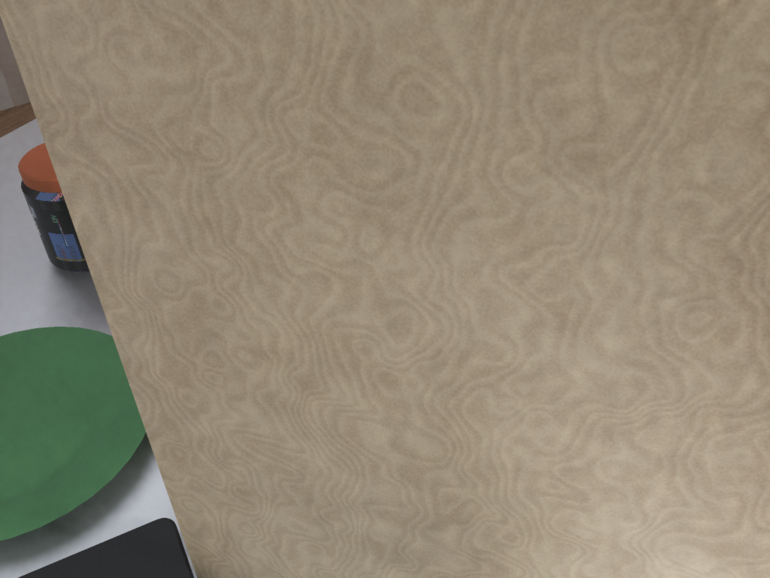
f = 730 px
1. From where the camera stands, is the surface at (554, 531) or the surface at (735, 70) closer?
the surface at (735, 70)
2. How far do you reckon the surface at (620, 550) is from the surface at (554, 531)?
28 millimetres
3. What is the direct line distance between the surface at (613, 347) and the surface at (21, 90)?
3221 millimetres
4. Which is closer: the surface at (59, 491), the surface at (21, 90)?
the surface at (59, 491)
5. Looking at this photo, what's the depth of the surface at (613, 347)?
246 millimetres
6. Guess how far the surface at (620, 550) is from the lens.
316 millimetres
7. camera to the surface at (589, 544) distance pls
319 millimetres
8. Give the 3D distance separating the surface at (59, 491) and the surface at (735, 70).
483 millimetres
